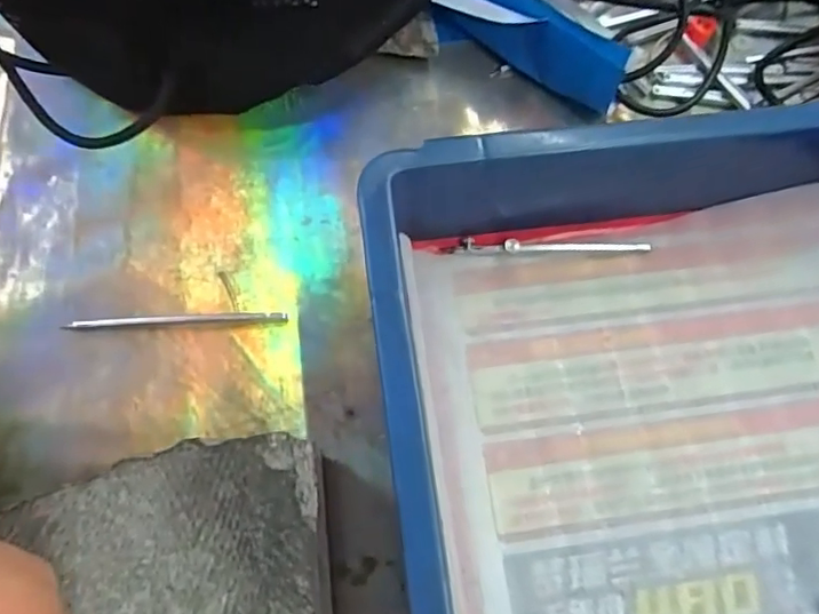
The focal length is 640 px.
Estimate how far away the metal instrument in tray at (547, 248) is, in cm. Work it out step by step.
Edge pixels: (444, 249), (651, 249)
Real size ≈ 10.8 cm
Apparent size = 651 - 444 = 207 px
Depth = focal length * real size / apparent size = 640 * 10.8 / 207 = 33.4 cm
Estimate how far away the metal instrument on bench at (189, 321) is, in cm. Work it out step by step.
Edge pixels: (66, 324), (289, 317)
Real size ≈ 11.0 cm
Apparent size = sqrt((289 - 66)^2 + (324 - 317)^2) = 223 px
Depth = focal length * real size / apparent size = 640 * 11.0 / 223 = 31.6 cm
